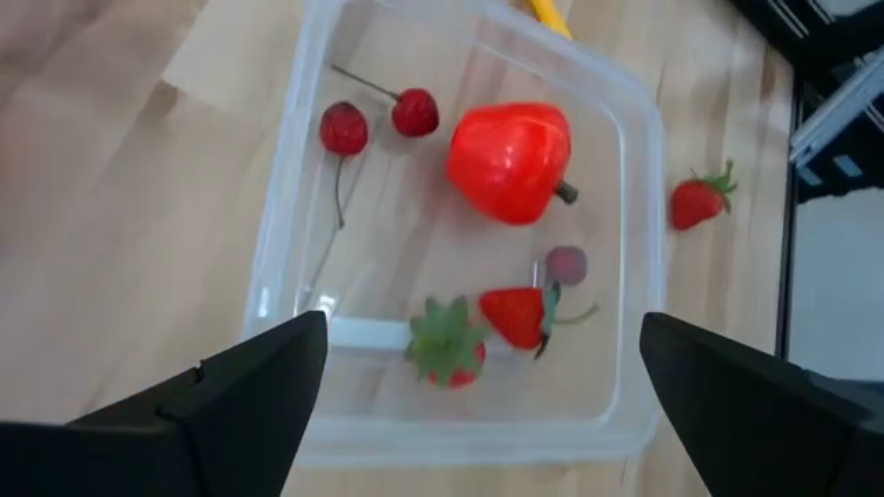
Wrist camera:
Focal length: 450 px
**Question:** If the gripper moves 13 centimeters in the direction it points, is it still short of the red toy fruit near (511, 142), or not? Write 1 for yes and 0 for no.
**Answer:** 0

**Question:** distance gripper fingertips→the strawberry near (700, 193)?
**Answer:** approximately 25.7 centimeters

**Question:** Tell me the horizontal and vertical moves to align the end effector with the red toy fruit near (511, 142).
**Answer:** right: 1.9 centimeters, up: 3.4 centimeters

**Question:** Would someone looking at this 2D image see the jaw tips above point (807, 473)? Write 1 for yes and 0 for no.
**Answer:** 1

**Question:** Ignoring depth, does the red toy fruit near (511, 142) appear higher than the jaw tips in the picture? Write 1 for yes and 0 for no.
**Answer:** 1

